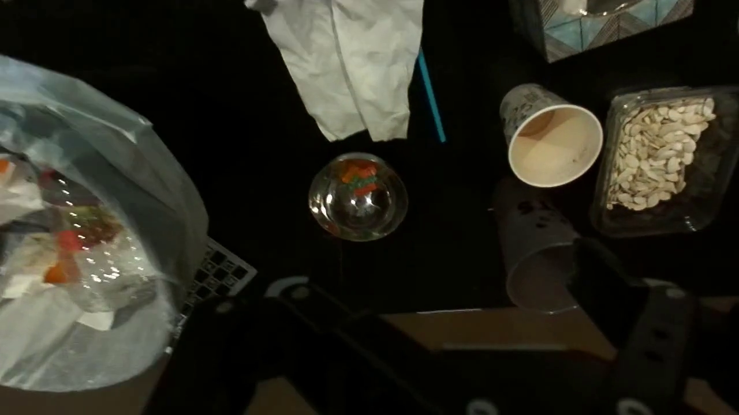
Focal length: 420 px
How broad is the shiny round bowl @ (358,195)?
119 mm.

